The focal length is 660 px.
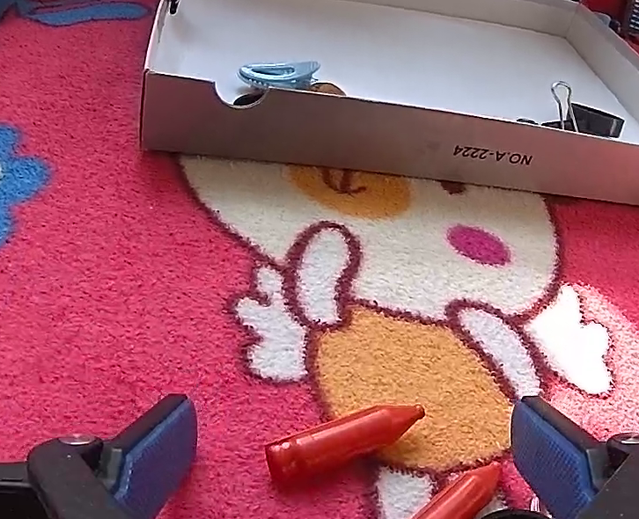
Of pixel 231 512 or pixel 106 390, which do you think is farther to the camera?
pixel 106 390

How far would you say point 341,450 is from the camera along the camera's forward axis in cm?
16.5

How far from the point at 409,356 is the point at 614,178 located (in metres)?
0.159

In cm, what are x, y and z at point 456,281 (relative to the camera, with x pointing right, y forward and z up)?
(5.0, 23.6, -0.8)

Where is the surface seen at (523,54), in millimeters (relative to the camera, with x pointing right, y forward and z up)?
(142, 431, 145)

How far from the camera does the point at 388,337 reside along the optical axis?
21.0cm

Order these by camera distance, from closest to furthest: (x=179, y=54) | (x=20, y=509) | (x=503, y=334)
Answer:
(x=20, y=509), (x=503, y=334), (x=179, y=54)

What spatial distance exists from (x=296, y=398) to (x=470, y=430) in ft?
0.173

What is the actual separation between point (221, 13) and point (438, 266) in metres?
0.231

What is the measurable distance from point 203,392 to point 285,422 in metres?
0.025

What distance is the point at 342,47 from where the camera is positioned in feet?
1.235

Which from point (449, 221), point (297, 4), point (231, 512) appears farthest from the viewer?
point (297, 4)

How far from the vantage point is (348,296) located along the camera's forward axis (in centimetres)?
22.0

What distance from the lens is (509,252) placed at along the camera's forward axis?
0.842ft

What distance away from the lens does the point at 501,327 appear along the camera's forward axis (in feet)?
0.733

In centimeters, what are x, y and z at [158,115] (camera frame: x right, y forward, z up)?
(-6.3, 24.8, 5.6)

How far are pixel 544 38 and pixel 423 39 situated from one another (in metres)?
0.118

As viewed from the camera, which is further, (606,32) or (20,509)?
(606,32)

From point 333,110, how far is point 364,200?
0.038 metres

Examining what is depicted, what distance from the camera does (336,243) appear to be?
23.9 centimetres

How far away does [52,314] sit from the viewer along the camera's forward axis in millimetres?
191

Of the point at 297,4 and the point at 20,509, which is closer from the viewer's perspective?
the point at 20,509

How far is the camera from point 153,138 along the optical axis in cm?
25.6
